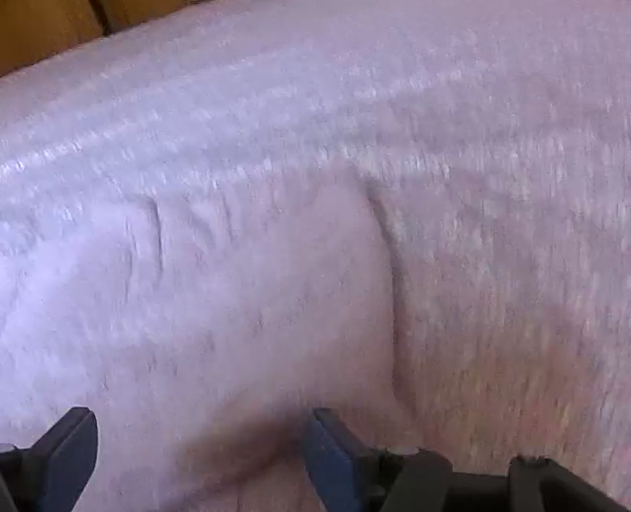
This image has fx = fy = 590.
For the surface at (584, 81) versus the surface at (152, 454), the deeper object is the surface at (584, 81).
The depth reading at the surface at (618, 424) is 0.171 m.
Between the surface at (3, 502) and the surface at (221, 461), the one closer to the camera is the surface at (3, 502).
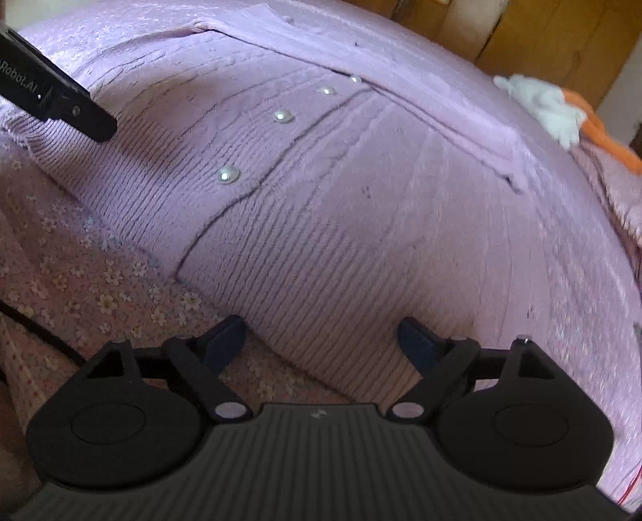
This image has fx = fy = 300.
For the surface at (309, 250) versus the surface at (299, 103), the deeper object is the surface at (299, 103).
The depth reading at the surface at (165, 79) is 0.182 m.
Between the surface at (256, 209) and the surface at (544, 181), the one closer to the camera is the surface at (256, 209).
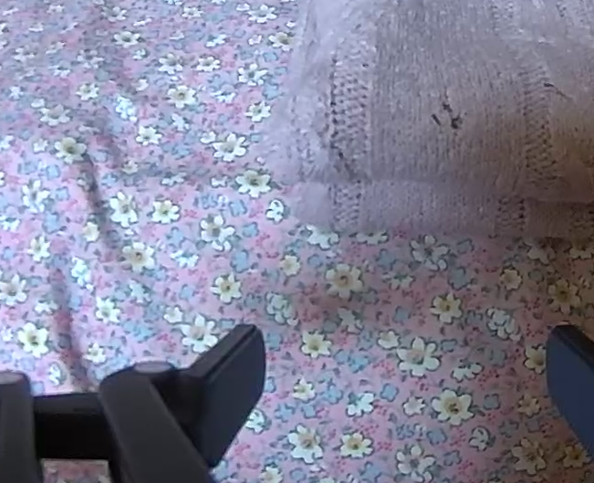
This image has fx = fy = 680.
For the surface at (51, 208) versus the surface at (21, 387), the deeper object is the surface at (51, 208).
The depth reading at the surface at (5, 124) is 0.242 m.
